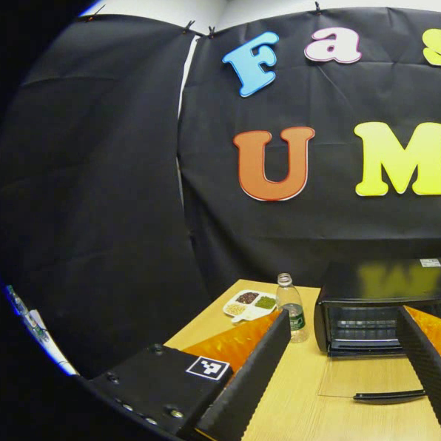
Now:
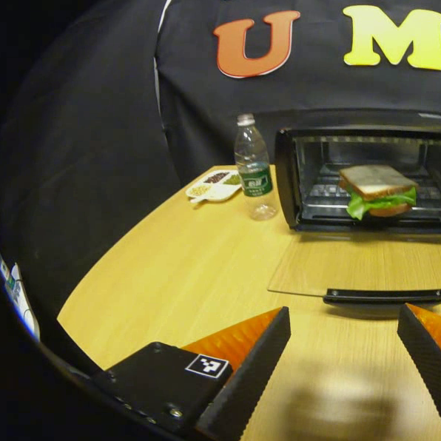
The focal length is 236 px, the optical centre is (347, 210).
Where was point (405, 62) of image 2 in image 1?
[410, 190]
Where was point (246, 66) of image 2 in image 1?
[267, 188]
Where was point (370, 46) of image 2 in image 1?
[379, 175]
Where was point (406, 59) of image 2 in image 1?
[411, 187]
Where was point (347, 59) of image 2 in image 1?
[358, 190]
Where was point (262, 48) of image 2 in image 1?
[280, 170]
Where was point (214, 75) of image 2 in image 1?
[236, 191]
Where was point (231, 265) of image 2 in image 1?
[280, 379]
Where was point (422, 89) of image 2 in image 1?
[426, 216]
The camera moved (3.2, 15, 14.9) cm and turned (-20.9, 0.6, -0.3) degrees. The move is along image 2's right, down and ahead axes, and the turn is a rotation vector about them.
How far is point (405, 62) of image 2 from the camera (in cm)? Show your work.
Match in image 1: (410, 190)
Lens distortion: too large to triangulate
Depth by eye ~ 57.4 cm
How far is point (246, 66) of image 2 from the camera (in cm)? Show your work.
Match in image 1: (267, 188)
Lens distortion: too large to triangulate
Depth by eye ~ 56.8 cm
